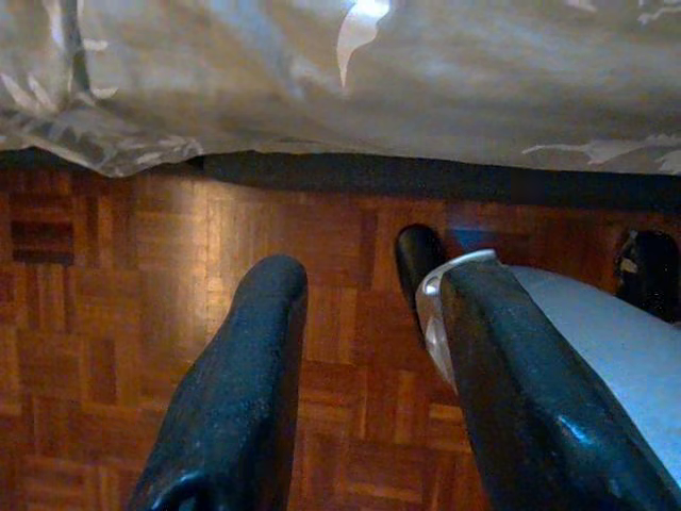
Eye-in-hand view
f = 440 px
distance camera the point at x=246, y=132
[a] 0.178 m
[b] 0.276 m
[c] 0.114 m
b

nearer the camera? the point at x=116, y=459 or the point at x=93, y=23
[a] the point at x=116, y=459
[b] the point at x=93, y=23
b

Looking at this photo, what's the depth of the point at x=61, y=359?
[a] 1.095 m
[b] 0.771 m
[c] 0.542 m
b

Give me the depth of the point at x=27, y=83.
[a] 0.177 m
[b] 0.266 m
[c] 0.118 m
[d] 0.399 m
b

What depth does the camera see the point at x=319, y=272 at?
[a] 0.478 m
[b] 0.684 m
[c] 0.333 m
b

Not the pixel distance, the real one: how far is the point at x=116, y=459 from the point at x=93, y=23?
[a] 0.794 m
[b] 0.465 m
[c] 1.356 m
a

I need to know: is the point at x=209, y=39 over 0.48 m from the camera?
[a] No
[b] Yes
a

